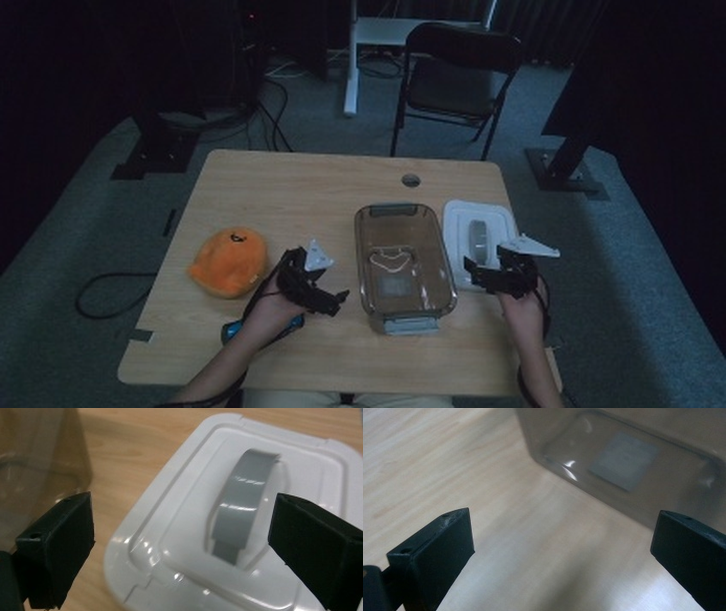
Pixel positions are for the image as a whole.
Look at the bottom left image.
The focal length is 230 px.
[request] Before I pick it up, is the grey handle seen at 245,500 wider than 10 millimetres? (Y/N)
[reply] Y
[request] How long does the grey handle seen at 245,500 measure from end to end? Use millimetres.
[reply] 91 millimetres
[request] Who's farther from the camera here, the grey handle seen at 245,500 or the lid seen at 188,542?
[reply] the lid
